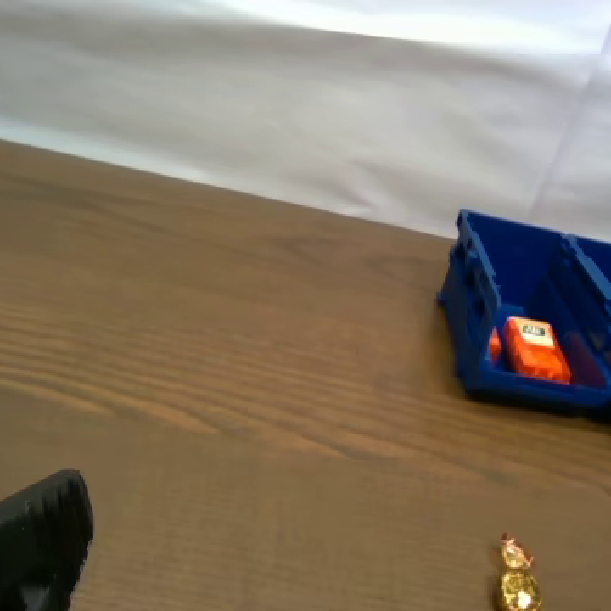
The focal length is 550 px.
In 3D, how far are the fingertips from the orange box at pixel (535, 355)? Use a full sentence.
The orange box at pixel (535, 355) is located 33.2 centimetres from the end effector's fingertips.

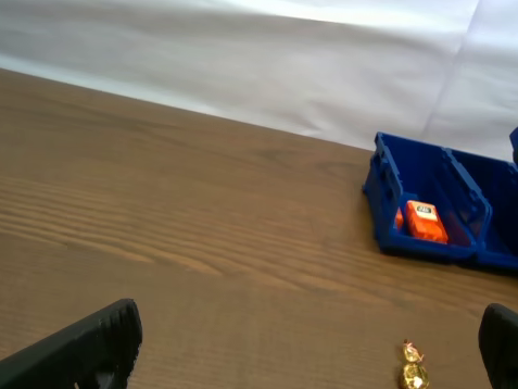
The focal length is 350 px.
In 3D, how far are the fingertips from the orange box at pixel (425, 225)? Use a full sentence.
The orange box at pixel (425, 225) is located 33.2 centimetres from the end effector's fingertips.

